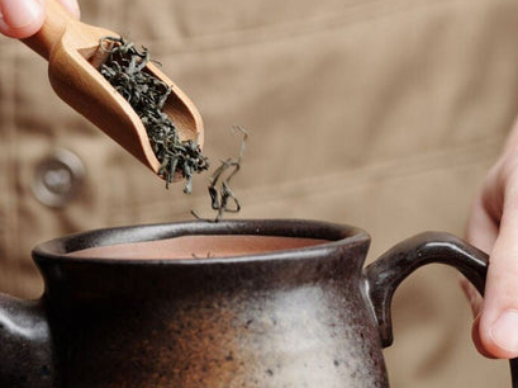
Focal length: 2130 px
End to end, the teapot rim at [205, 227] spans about 8.7 centimeters.
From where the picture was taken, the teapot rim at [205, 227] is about 56.2 centimeters away.
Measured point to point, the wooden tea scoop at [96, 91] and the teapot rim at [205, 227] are 4.5 centimeters apart.
